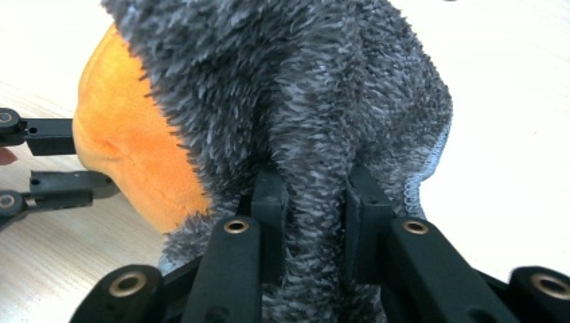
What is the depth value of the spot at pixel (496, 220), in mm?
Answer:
190 millimeters
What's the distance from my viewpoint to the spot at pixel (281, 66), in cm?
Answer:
8.2 centimeters
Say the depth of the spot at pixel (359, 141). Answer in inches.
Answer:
3.8 inches
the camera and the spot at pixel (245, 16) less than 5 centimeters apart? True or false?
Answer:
False
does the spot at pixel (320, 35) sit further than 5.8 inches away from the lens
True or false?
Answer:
False
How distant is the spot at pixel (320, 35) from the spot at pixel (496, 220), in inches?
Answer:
7.3 inches
